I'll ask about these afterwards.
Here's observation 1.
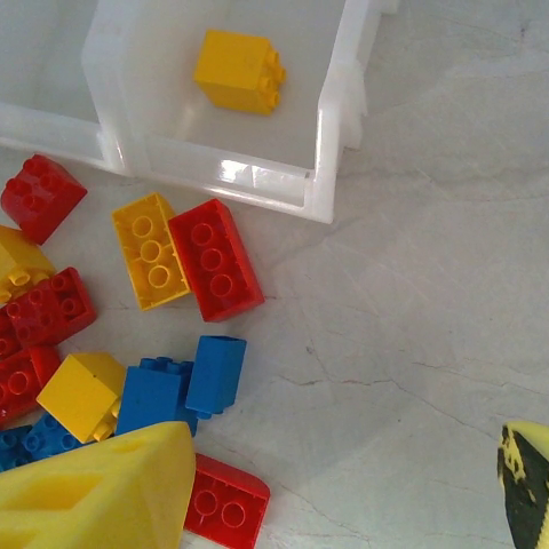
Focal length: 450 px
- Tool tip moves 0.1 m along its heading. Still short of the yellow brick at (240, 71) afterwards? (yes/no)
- Yes.
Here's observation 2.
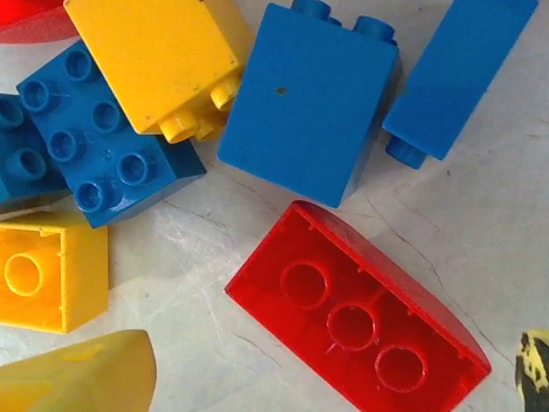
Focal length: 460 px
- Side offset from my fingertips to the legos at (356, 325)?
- 0.006 m to the right.
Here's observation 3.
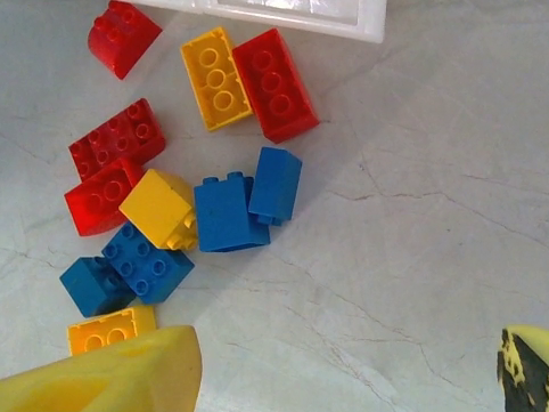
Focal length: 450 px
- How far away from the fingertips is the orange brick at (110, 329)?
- 0.235 m.
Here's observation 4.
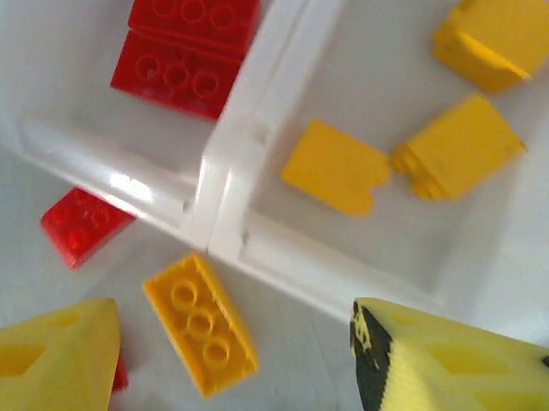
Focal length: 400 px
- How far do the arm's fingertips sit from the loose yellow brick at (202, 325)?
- 0.115 m.
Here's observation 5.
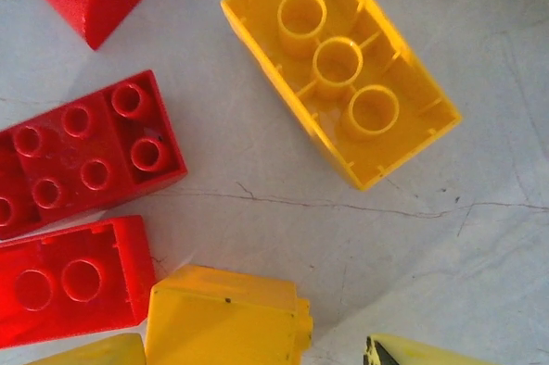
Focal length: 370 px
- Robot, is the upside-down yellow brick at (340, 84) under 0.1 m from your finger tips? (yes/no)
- Yes.
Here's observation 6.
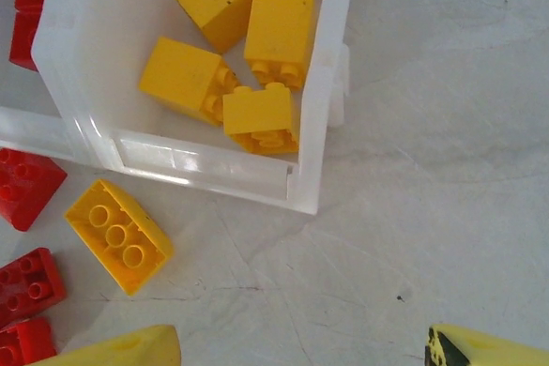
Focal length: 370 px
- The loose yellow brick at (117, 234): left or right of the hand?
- Left.
